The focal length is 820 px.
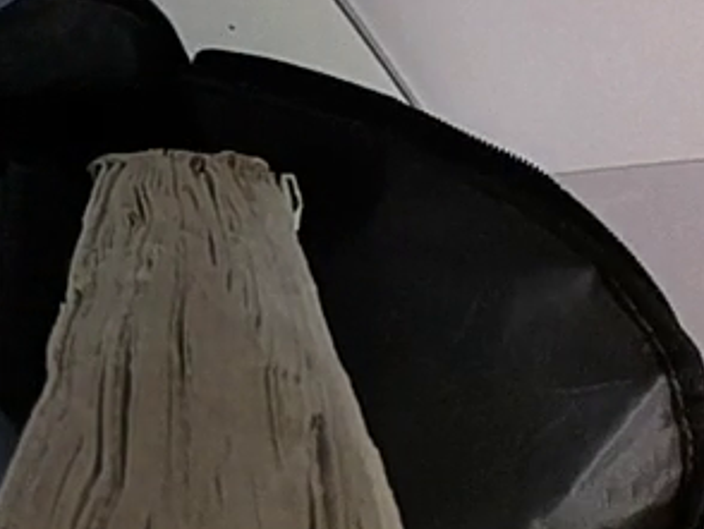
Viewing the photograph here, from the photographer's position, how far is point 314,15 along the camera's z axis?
0.67 meters

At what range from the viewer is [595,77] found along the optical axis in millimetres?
864

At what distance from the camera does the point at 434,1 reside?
30.20 inches

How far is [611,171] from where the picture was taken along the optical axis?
1.07 metres

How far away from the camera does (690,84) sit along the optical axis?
0.86m

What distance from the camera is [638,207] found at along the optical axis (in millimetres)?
1034

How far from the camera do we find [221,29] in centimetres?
53.9

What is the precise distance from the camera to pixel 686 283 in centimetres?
97.1
